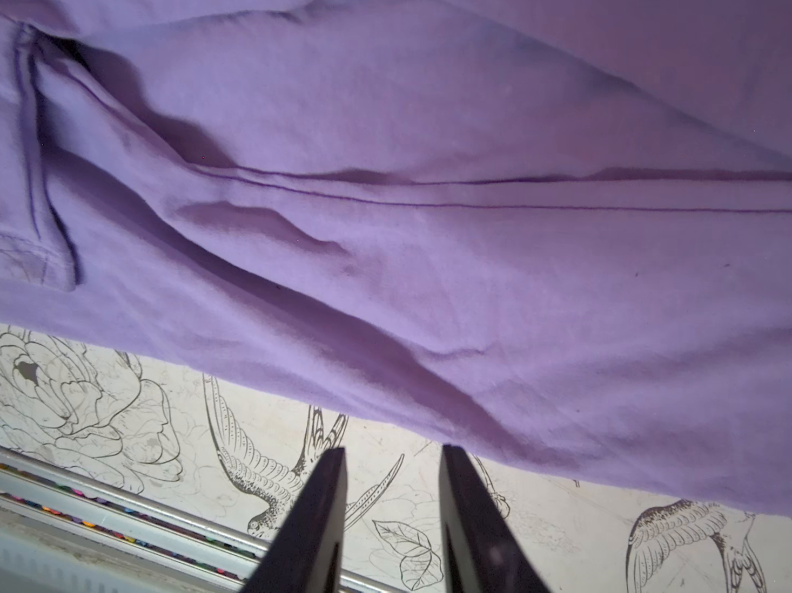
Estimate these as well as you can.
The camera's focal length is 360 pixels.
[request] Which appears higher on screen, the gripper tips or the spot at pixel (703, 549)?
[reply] the gripper tips
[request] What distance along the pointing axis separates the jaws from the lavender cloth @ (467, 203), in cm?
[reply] 8.0 centimeters
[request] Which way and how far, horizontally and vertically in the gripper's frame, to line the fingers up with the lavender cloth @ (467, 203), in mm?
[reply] right: 29 millimeters, up: 42 millimeters
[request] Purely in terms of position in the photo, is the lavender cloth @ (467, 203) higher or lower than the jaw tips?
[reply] higher
